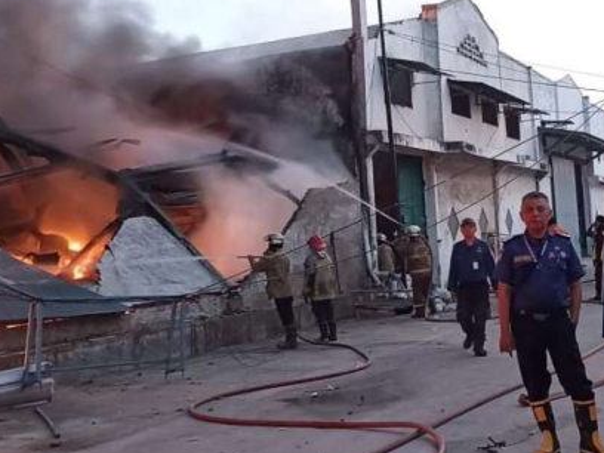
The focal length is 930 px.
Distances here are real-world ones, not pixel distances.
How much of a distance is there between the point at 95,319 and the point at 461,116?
40.9 feet

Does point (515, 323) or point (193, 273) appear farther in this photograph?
point (193, 273)

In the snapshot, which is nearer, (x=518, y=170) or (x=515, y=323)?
(x=515, y=323)

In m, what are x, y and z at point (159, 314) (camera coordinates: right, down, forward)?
(-1.75, 1.08, 11.35)

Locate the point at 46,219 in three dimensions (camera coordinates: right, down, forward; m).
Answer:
(-3.93, -0.10, 14.21)

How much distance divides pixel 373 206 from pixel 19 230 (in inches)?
251

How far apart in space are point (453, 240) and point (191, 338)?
34.7 ft

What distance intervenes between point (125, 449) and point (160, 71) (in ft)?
42.0

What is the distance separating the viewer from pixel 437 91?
19.9 m

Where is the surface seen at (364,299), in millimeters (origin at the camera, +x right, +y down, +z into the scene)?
(1074, 1252, 15949)

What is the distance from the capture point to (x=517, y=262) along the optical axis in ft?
17.1

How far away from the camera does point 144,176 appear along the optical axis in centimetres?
1491

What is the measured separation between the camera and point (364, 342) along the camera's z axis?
11.9m

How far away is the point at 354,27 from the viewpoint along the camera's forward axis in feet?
56.2

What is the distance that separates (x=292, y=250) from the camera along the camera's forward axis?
47.7ft

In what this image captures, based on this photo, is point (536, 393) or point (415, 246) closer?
point (536, 393)

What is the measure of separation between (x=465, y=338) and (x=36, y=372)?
5.20 meters

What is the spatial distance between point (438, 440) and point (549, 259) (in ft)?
4.25

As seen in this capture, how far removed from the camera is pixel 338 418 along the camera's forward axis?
7007 mm

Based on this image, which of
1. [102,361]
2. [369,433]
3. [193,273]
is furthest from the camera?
[193,273]

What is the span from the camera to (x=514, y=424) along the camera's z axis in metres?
6.24

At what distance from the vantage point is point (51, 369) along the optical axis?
8.48m

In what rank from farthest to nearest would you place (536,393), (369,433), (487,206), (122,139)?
(487,206) → (122,139) → (369,433) → (536,393)
